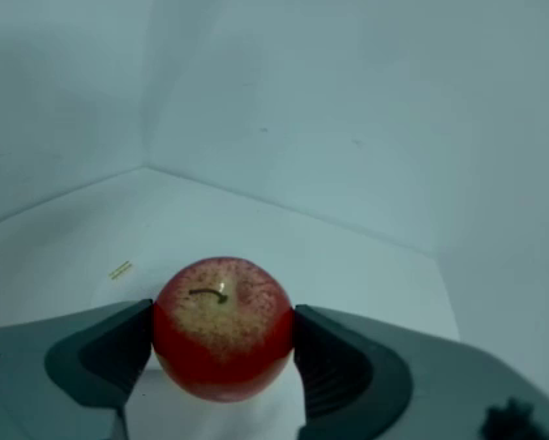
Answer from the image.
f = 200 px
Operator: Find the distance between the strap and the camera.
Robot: strap not found
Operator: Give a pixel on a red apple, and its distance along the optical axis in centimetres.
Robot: [222, 327], 6.5 centimetres
